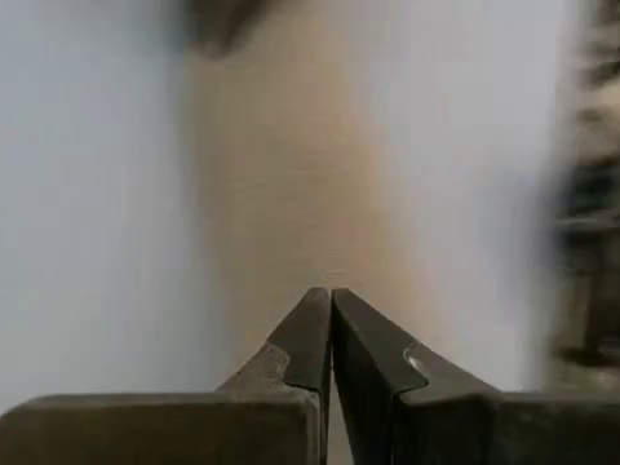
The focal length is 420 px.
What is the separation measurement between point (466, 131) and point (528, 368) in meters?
0.147

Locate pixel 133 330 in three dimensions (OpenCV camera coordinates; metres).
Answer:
(-0.074, 0.041, 0.172)

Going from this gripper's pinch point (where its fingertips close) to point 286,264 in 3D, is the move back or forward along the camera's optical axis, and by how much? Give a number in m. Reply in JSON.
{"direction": "forward", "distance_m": 0.092}

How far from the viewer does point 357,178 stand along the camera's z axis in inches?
9.12

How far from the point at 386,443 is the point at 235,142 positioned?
0.176m

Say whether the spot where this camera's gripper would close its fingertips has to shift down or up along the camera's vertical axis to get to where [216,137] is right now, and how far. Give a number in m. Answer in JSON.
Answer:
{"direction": "up", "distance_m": 0.069}

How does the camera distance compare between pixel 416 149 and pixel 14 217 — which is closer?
pixel 14 217

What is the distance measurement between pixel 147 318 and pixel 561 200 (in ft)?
0.870

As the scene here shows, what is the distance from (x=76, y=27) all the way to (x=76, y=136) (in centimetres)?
6.3

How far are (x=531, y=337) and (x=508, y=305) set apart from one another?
21mm

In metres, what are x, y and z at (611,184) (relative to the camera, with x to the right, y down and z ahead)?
(0.182, -0.029, 0.260)

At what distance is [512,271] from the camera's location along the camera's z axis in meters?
0.249

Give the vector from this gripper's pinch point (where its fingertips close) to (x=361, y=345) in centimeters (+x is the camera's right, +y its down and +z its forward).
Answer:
(0.4, 0.0, -3.4)

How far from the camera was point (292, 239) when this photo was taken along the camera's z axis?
20.7 centimetres

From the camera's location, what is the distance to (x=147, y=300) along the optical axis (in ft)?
0.581

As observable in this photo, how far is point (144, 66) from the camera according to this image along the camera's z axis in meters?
0.213

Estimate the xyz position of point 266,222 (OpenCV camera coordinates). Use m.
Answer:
(-0.022, -0.005, 0.206)

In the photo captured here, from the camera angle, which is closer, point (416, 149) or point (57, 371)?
point (57, 371)

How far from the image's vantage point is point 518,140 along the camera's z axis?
28.9 centimetres

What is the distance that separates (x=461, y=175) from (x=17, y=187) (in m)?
0.236

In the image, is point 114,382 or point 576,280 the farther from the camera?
point 576,280

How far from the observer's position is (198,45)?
0.226 meters

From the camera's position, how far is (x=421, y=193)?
0.803 ft

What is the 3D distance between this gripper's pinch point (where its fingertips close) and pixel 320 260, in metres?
0.099

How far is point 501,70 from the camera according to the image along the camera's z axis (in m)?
0.307
